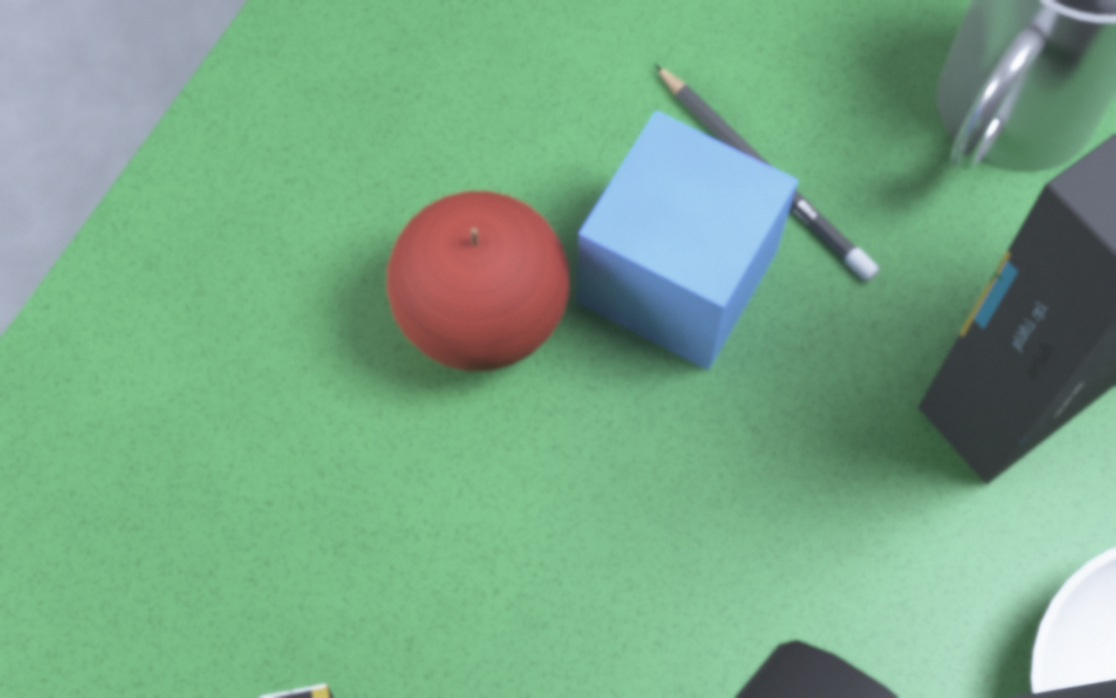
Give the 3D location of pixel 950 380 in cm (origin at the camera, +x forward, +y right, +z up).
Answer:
(62.5, 14.7, -1.2)

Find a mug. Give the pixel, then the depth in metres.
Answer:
(1045,91), 0.651 metres

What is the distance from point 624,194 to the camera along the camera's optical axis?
633 mm

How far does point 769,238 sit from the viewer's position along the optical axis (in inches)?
25.32

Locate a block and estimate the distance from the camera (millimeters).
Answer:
(682, 239), 626 millimeters

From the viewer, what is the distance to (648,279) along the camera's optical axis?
629 millimetres

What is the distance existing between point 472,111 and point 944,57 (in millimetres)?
207

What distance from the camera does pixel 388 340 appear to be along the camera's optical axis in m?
0.675

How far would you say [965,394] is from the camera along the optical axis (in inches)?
24.47

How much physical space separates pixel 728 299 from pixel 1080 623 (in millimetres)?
177

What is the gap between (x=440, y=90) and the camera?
0.721m

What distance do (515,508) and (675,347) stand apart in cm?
9.1

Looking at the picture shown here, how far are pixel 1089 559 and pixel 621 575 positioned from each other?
17.9cm

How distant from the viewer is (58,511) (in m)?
0.646

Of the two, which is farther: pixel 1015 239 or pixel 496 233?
pixel 496 233

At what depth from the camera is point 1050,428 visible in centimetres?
63.6

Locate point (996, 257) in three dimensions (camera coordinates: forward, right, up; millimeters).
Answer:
(692, 181, 38)

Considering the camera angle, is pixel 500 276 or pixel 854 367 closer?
pixel 500 276

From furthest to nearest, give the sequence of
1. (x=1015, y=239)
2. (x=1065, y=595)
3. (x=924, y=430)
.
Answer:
(x=924, y=430) > (x=1065, y=595) > (x=1015, y=239)
